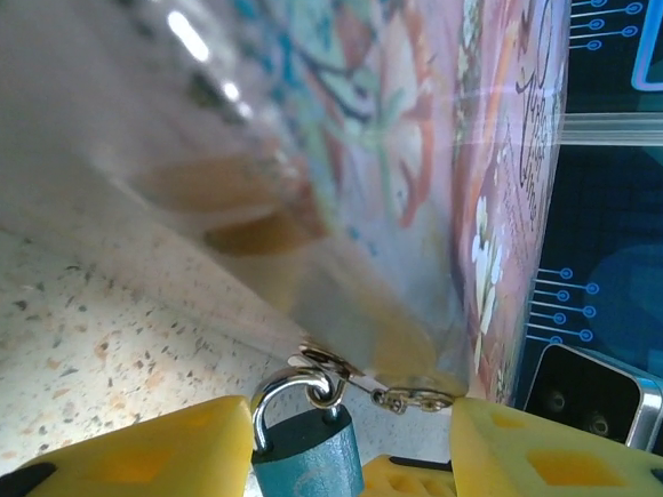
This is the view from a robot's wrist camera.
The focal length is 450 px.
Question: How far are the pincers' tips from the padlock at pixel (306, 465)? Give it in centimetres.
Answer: 1.9 centimetres

